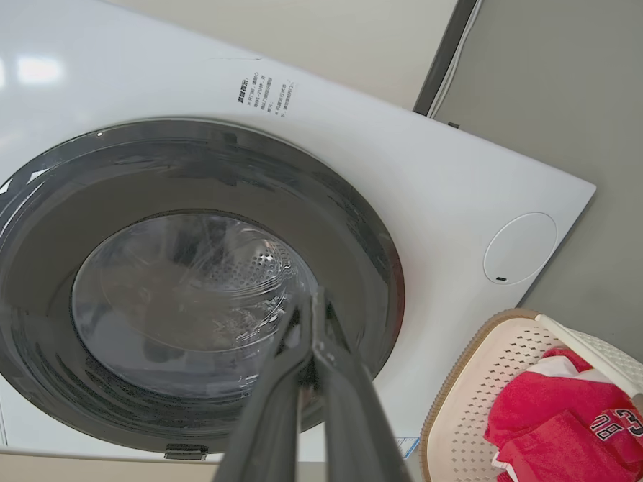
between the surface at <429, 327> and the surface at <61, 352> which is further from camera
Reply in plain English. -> Comparing how far the surface at <429, 327> and the surface at <61, 352> are from the camera, the farther is the surface at <429, 327>.
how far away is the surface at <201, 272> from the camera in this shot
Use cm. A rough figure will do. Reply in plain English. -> As far as I can tell, the surface at <201, 272> is 46 cm from the camera.
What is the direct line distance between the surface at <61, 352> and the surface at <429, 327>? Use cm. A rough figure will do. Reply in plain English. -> The 3D distance between the surface at <61, 352> and the surface at <429, 327> comes to 48 cm.
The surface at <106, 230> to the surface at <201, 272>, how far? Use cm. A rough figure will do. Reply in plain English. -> The surface at <106, 230> and the surface at <201, 272> are 14 cm apart.
